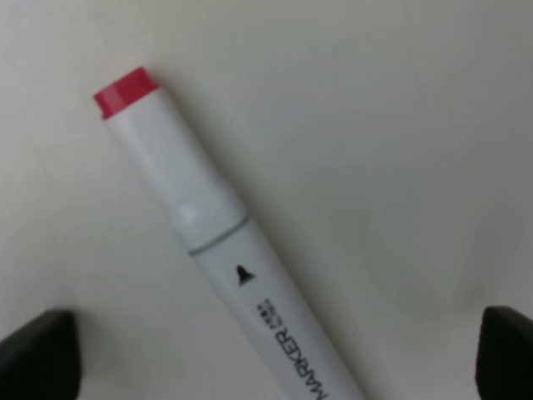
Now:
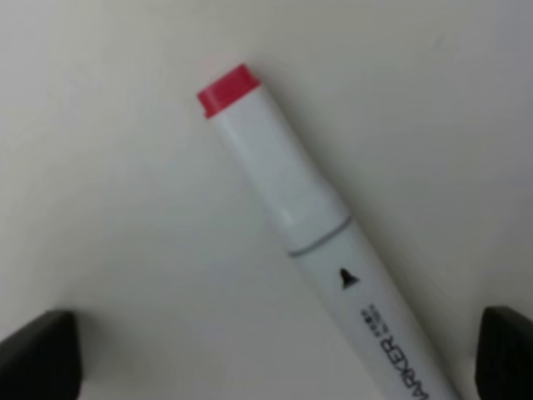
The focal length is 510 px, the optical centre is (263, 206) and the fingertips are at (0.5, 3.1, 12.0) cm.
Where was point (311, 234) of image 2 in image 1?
[208, 233]
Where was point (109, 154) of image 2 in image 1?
[8, 156]
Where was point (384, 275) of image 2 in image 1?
[280, 271]
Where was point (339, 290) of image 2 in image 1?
[235, 286]
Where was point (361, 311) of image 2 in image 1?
[256, 305]
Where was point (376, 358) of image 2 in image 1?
[271, 350]
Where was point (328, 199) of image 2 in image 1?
[225, 197]
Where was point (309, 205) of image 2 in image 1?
[205, 204]
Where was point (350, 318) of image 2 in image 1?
[246, 312]
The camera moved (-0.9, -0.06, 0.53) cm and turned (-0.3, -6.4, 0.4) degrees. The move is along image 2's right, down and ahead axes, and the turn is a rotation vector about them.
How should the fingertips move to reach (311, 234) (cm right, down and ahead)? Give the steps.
Match in image 1: (208, 233)
Lens distortion: small
Corrected for the turn = (208, 233) rotated by (0.3, 6.4, -0.4) degrees = (265, 230)
Parallax in x = 265 − 311 = -46 px
Pixels from centre = 265 − 263 = 2 px
Depth = (focal length × move right − pixels from centre × move ahead) / parallax = (510 × (-0.9) − 2 × 0.53) / (-46) = (-459 − 1.06) / (-46) = -460.06 / (-46) = 10.0 cm
Right of the camera = (x − centre x) × depth / focal length = (311 − 263) × 10.0 / 510 = 0.9 cm
Down from the camera = (y − centre y) × depth / focal length = (234 − 206) × 10.0 / 510 = 0.5 cm
From the fingertips = (right, down, depth) − fingertips = (0.9, 0.5, 10.0) − (0.5, 3.1, 12.0) = (0.4, -2.6, -2.0) cm
Would closing now pinch that exact spot? no
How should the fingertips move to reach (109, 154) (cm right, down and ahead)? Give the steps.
Match in image 1: (8, 156)
Lens distortion: small, but the point shifts too little to triangulate reliably
Depth ≈ 10.8 cm
Right of the camera = (x − centre x) × depth / focal length = (109 − 263) × 10.8 / 510 = -3.3 cm
Down from the camera = (y − centre y) × depth / focal length = (154 − 206) × 10.8 / 510 = -1.1 cm
From the fingertips = (right, down, depth) − fingertips = (-3.3, -1.1, 10.8) − (0.5, 3.1, 12.0) = (-3.8, -4.2, -1.2) cm
Would closing now pinch that exact spot? no
